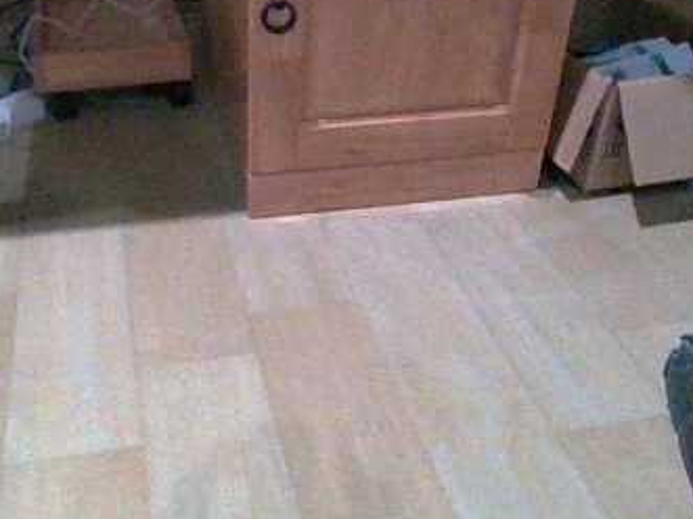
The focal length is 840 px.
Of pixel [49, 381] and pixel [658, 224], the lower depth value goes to pixel [49, 381].
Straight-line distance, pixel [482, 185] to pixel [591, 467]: 40cm.
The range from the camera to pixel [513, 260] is 104cm.
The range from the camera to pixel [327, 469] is 78cm.
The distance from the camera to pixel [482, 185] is 109cm.
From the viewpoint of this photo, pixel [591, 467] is 81cm away.
